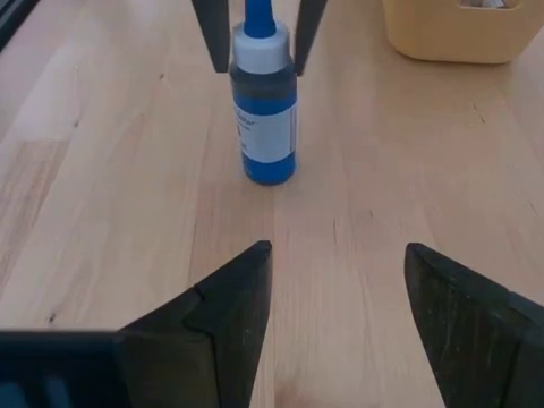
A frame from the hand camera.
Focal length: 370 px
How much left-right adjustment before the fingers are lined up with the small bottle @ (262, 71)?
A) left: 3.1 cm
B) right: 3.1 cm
A) left: 3.1 cm
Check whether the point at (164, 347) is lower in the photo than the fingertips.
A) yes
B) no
A) yes
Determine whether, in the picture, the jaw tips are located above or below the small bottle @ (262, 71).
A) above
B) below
B) below
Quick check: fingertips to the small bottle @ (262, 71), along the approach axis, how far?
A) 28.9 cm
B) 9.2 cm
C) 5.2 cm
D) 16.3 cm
B) 9.2 cm
